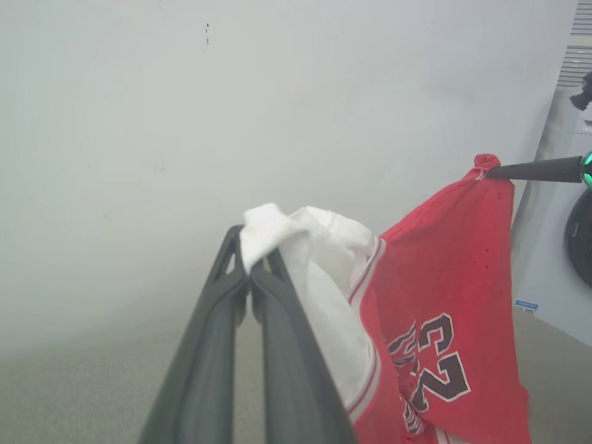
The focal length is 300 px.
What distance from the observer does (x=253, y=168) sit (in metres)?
0.654

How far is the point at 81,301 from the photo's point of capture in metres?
0.580

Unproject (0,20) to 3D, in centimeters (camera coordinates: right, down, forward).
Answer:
(-46.2, -31.8, 39.0)

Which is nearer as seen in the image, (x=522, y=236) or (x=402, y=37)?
(x=402, y=37)

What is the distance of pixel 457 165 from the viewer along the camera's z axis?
0.919 metres

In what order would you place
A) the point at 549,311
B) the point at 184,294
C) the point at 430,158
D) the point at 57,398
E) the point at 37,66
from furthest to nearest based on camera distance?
the point at 549,311, the point at 430,158, the point at 184,294, the point at 37,66, the point at 57,398

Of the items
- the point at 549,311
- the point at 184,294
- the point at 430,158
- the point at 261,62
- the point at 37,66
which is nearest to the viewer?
the point at 37,66

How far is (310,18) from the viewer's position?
608mm

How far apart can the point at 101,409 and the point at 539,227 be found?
53.32 inches

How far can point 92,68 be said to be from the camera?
46.8 centimetres

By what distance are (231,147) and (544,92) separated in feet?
3.292

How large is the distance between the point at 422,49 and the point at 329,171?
370mm

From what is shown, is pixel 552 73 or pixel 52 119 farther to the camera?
pixel 552 73

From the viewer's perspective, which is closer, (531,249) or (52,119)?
(52,119)

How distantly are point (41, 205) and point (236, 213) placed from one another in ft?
1.235

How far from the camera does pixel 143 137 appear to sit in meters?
0.538

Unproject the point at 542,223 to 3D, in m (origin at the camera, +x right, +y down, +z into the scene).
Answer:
(0.853, 0.004, 1.116)

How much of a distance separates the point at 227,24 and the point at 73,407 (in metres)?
0.650

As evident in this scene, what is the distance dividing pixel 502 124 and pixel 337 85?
22.73 inches

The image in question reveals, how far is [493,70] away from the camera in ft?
2.808

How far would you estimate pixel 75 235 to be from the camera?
538mm

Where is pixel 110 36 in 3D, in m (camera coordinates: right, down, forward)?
(-0.316, -0.321, 0.465)

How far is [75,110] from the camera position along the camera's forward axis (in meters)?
0.475
